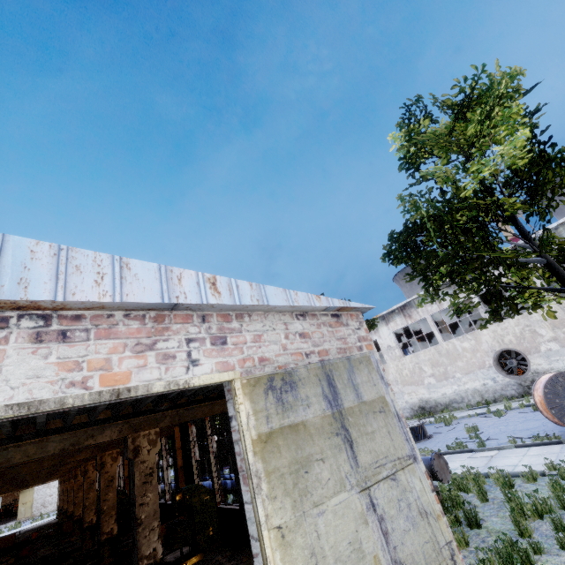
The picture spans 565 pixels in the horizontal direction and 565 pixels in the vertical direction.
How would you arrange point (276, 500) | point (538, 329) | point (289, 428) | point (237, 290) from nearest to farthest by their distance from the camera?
point (276, 500)
point (289, 428)
point (237, 290)
point (538, 329)

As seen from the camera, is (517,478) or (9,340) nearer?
(9,340)

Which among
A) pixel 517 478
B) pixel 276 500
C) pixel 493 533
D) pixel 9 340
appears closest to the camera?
pixel 9 340

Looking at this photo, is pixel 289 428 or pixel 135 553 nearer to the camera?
pixel 289 428

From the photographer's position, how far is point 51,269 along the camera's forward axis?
9.99 feet

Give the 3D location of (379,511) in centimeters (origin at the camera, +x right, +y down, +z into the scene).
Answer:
(130, 308, 380)

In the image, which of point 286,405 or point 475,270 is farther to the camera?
point 475,270

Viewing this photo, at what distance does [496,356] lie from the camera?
2139 cm

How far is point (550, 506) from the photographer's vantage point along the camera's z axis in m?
6.15

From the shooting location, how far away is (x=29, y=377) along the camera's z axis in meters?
2.70

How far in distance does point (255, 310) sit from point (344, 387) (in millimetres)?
1898

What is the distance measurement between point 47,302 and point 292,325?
3429mm

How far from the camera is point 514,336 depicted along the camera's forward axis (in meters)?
21.0

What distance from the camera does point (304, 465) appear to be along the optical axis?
3.68 metres

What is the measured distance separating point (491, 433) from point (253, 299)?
15.8 m

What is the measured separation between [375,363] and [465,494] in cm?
676

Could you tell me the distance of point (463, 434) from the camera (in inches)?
592

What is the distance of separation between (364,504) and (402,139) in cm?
1045

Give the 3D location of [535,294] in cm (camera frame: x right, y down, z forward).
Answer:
(698, 33, 780)

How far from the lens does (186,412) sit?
8.95 m

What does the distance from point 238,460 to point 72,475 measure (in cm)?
2377

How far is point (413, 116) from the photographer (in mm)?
9734

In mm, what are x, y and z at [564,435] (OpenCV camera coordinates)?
(10554, 5731, 10570)
